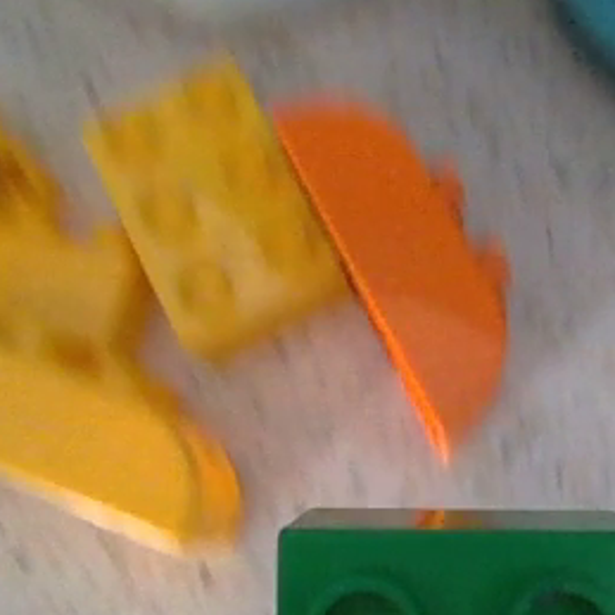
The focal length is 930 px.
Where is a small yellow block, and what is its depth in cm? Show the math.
Location: (103, 449)
Edge pixels: (27, 486), (81, 372)
Apparent size = √((81 − 27)² + (486 − 372)²) = 126 px
Actual size ≈ 2.0 cm
Distance from the camera = focal length × actual size / apparent size = 930 × 2.0 / 126 = 14.8 cm
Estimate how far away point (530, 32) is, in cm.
19.2
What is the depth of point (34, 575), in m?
0.174
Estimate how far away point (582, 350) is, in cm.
18.1
